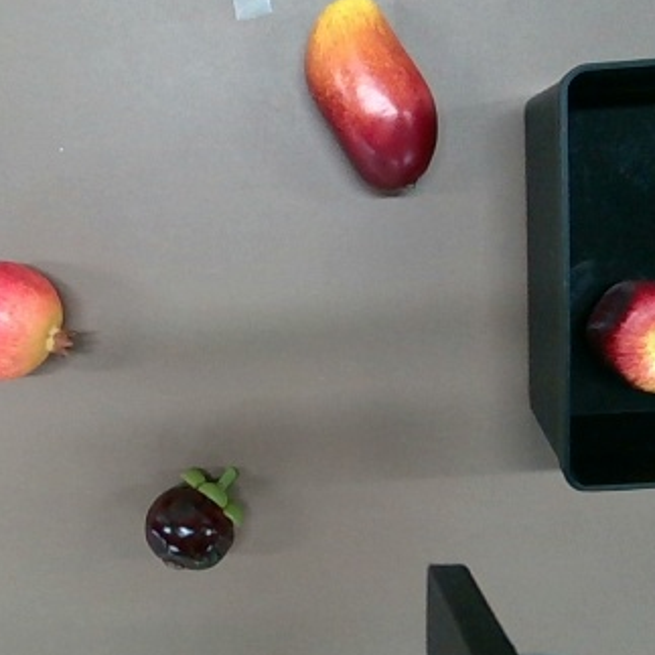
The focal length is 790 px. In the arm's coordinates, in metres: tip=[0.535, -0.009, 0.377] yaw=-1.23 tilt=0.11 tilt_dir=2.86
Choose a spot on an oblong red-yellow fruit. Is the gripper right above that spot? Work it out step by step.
Oblong red-yellow fruit: at (368, 86)
Going straight down, the gripper lands at: (271, 278)
Gap right in the picture ~ 0.062 m
Gap up in the picture ~ 0.123 m
Picture right, in the arm's axes = (cos(yaw), sin(yaw)) = (cos(-1.23), sin(-1.23)) = (0.334, -0.942)
Picture up, in the arm's axes = (-sin(yaw), cos(yaw)) = (0.942, 0.334)
Move = gap right * picture right + gap up * picture up = 0.062 * (0.334, -0.942) + 0.123 * (0.942, 0.334) = (0.137, -0.017) m
Goal = tip + move = (0.535, -0.009) + (0.137, -0.017) = (0.672, -0.026) m
Distance to move = sqrt(0.137**2 + (-0.017)**2) = 0.138 m
Lined up (within 0.02 m)? 0.138 >= 0.02, so no
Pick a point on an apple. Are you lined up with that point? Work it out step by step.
Apple: at (651, 331)
Going straight down, the gripper lands at: (271, 278)
Gap right in the picture ~ 0.232 m
Gap up in the picture ~ -0.026 m
Picture right, in the arm's axes = (cos(yaw), sin(yaw)) = (cos(-1.23), sin(-1.23)) = (0.334, -0.942)
Picture up, in the arm's axes = (-sin(yaw), cos(yaw)) = (0.942, 0.334)
Move = gap right * picture right + gap up * picture up = 0.232 * (0.334, -0.942) + (-0.026) * (0.942, 0.334) = (0.053, -0.227) m
Goal = tip + move = (0.535, -0.009) + (0.053, -0.227) = (0.588, -0.236) m
Distance to move = sqrt(0.053**2 + (-0.227)**2) = 0.233 m
Lined up (within 0.02 m)? 0.233 >= 0.02, so no
